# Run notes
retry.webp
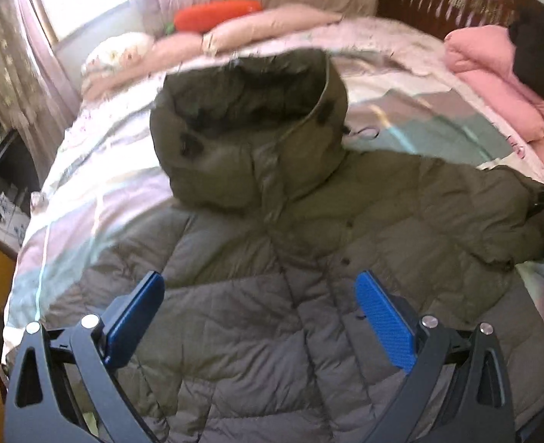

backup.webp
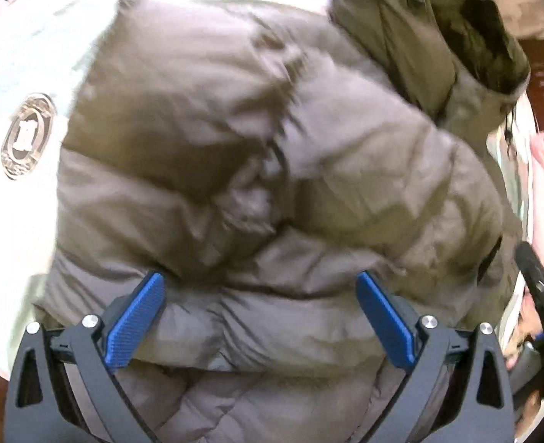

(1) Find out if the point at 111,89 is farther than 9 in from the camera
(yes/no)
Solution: no
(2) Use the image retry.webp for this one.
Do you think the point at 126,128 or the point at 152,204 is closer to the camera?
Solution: the point at 152,204
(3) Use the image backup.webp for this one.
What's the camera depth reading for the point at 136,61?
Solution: roughly 4.0 in
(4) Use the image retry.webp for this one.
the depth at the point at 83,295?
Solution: roughly 9.6 in
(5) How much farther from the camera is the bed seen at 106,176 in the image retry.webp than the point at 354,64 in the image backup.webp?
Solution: 10.5 in
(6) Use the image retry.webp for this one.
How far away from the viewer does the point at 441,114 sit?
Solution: roughly 15.1 in
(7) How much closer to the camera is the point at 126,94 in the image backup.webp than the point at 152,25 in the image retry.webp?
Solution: 26.6 in
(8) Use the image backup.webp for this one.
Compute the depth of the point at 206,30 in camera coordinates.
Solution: roughly 4.3 in
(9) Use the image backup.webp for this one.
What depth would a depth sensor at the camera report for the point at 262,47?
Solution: roughly 4.8 in
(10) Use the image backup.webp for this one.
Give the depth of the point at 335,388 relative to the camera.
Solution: roughly 6.1 in
